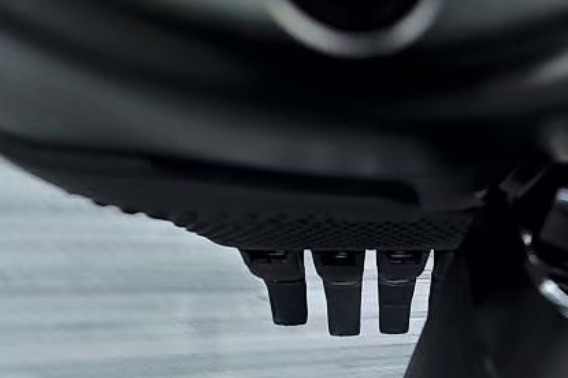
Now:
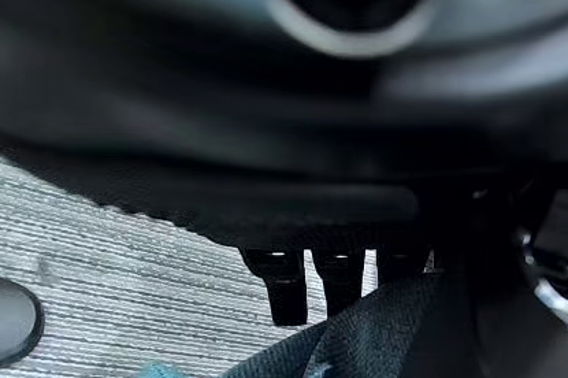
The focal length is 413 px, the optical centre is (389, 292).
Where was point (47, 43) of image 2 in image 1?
on the gripper
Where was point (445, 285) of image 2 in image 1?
on the gripper
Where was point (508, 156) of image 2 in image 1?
on the gripper
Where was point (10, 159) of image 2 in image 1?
on the gripper
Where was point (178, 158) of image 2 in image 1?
on the gripper
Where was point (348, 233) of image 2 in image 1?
on the gripper
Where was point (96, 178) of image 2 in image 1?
on the gripper
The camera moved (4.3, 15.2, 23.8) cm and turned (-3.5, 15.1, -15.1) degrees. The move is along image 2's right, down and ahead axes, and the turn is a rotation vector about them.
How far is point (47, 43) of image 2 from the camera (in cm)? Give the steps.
Same point in image 1: it moves with the camera, so can't triangulate
Depth by eye ≈ 5.0 cm
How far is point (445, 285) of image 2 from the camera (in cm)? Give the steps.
Same point in image 1: it moves with the camera, so can't triangulate
Depth by eye ≈ 7.6 cm
